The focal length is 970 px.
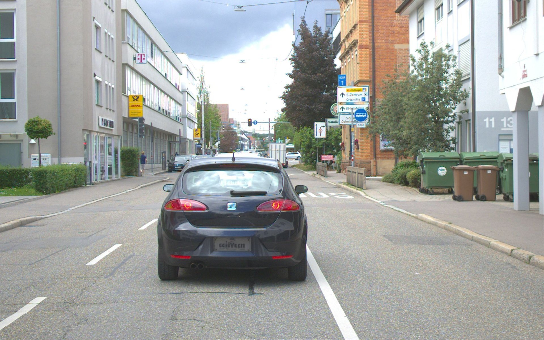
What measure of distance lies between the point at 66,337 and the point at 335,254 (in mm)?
7041

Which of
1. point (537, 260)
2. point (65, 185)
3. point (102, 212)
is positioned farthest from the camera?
point (65, 185)

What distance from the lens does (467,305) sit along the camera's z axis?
32.2 ft

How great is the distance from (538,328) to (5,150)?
3905 cm

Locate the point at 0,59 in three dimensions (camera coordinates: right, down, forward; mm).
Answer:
(-12359, -4893, 44591)

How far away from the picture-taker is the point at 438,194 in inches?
1302

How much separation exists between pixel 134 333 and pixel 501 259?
752cm

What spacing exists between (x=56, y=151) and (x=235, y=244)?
3560 cm

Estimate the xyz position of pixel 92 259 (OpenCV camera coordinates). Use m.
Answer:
(-2.58, 1.34, 14.11)

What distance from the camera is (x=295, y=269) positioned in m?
10.6

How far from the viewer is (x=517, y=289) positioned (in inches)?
436

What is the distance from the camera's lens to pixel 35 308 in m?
9.70

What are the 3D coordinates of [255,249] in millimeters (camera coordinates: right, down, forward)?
(-152, 883, 10362)

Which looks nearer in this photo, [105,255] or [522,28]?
[105,255]

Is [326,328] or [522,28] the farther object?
[522,28]

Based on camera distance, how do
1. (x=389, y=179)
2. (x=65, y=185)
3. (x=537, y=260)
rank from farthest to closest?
1. (x=389, y=179)
2. (x=65, y=185)
3. (x=537, y=260)

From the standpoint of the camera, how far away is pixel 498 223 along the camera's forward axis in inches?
758

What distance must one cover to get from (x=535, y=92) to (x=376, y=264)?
1146 centimetres

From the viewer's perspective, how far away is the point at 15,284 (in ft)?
37.7

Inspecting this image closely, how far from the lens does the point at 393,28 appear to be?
5296 centimetres

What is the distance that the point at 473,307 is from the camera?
31.6 feet

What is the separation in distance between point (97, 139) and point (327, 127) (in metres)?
29.9
